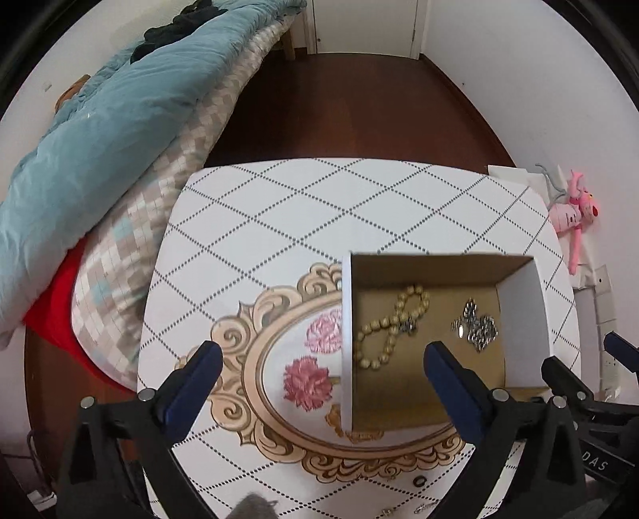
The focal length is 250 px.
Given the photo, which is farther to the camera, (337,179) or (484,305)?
(337,179)

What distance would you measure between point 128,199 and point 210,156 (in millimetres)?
822

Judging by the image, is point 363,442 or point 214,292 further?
point 214,292

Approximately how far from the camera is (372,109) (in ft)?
3.351

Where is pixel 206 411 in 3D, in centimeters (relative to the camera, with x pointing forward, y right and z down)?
(18.8, -11.0, 13.4)

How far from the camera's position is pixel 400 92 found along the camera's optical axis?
1.107 meters

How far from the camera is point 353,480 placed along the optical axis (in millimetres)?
160

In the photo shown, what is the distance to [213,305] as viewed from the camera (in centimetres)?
22.7

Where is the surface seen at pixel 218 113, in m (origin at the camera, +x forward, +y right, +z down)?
(0.401, -0.216, -0.330)

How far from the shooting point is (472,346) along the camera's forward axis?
0.198 meters

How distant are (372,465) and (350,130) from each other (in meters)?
1.127

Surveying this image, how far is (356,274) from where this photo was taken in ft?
0.634

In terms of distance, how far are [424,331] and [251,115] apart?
1282 millimetres

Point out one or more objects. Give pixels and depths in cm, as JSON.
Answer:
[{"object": "cardboard box", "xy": [346, 339], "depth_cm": 14.4}]

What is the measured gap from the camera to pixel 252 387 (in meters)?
0.197

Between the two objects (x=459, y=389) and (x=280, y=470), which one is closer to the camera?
(x=459, y=389)

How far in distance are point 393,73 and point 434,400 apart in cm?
185.2

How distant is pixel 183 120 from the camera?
315 millimetres
